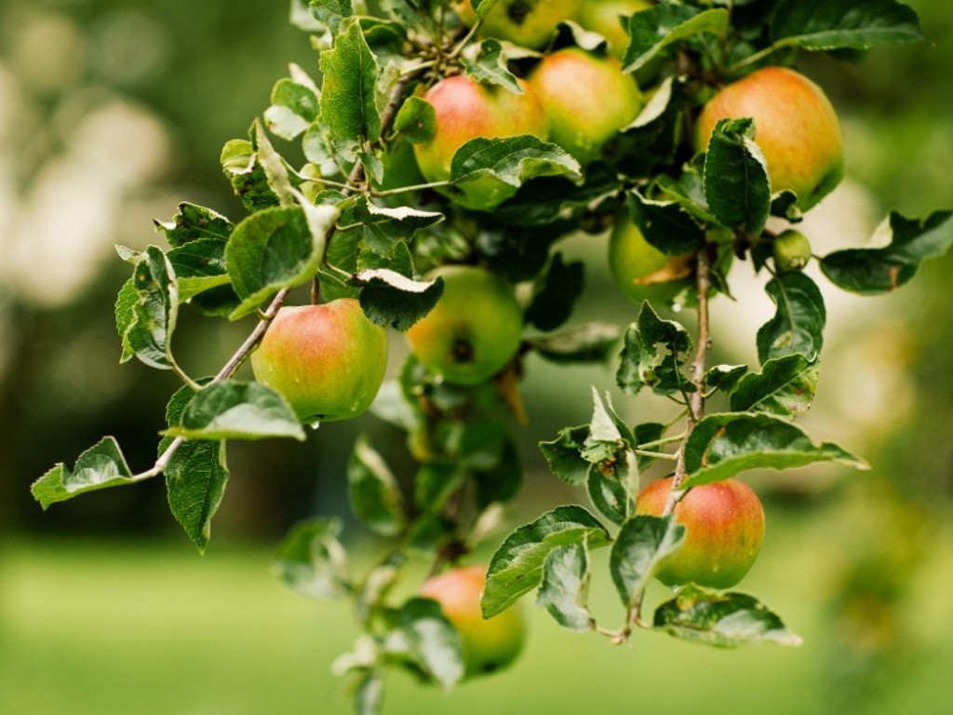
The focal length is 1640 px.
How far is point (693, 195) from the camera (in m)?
0.823
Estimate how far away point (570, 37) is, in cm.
88.5
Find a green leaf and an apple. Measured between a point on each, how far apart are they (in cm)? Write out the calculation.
Green leaf: pixel (754, 447), depth ≈ 69.7 cm
Apple: pixel (784, 129), depth ≈ 85.7 cm
Gap across the image ≈ 16.3 cm
Depth gap = 85.7 − 69.7 = 16.0 cm
Total distance = √(gap across the image² + depth gap²) = √(16.3² + 16.0²) = 22.8 cm
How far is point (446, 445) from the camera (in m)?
1.113
